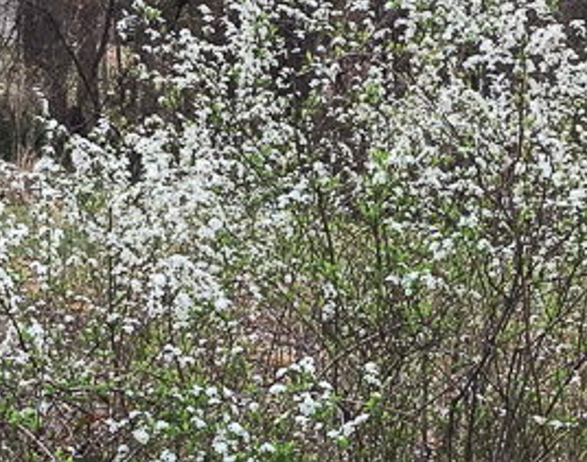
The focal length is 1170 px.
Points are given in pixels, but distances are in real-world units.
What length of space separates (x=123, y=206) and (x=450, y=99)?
3.96ft

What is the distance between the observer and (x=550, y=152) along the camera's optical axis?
3.51 meters

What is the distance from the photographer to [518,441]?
11.1ft

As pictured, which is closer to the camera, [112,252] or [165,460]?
[165,460]

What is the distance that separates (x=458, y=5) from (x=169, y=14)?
854 cm

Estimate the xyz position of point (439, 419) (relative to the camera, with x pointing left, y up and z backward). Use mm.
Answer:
(-427, -553, -3390)

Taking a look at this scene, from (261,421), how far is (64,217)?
64.3 inches

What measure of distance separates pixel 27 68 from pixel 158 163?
10.7 metres

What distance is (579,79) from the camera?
352 centimetres

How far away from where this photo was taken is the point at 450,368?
11.0ft

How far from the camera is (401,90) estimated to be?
174 inches

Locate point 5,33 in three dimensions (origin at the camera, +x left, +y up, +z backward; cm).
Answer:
(379, 261, -1615)

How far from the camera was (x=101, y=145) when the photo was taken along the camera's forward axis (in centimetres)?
455

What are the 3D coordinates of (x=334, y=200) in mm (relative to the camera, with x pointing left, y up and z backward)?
(-133, 99, -3800)

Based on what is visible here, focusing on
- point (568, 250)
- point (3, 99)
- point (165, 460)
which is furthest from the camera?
point (3, 99)

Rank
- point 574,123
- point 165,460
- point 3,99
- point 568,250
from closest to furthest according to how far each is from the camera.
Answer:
point 165,460 → point 568,250 → point 574,123 → point 3,99

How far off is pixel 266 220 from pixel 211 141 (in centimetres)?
70

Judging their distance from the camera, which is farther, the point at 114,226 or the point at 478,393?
the point at 114,226

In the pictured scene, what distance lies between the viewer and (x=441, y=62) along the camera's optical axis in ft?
12.5

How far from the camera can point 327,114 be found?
13.0 feet

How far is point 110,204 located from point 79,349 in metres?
0.53

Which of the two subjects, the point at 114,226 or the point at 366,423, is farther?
the point at 114,226

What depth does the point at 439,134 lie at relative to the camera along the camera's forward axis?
3554 mm
